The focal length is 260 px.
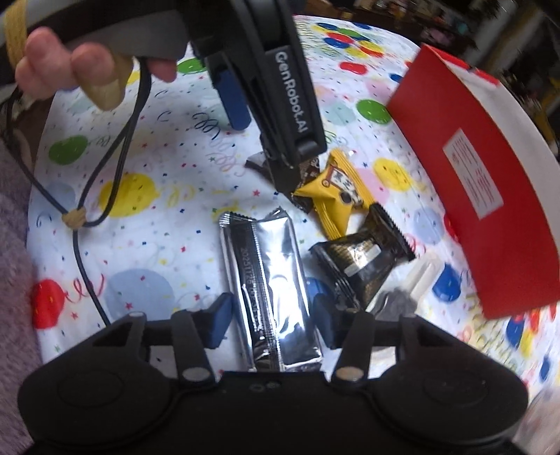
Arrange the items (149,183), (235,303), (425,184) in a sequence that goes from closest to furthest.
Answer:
(235,303), (149,183), (425,184)

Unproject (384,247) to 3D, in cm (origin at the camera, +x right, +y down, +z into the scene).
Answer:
(7.8, 0.6, 17.3)

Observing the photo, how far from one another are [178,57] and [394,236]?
0.184m

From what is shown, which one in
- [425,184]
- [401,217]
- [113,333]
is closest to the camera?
[113,333]

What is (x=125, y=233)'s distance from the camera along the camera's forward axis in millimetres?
173

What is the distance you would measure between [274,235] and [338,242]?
0.047 meters

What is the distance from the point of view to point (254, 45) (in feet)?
0.230

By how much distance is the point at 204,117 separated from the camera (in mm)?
227

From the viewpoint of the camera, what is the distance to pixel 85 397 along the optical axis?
0.039 metres

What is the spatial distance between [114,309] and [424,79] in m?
0.347

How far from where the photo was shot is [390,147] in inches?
9.87

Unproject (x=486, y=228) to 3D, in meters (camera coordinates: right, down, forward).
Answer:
(0.196, -0.009, 0.182)

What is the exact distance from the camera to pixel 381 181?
22.8 cm

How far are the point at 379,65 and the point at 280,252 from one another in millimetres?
385

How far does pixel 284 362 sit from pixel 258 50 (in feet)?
0.466

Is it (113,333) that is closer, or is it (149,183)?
(113,333)

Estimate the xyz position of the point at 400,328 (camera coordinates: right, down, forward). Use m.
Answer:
(0.044, 0.032, 0.080)

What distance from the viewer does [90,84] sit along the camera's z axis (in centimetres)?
8.2

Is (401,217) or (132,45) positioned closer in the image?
(132,45)

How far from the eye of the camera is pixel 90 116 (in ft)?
0.687

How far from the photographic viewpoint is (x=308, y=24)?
0.364 meters

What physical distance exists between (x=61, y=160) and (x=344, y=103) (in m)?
0.314
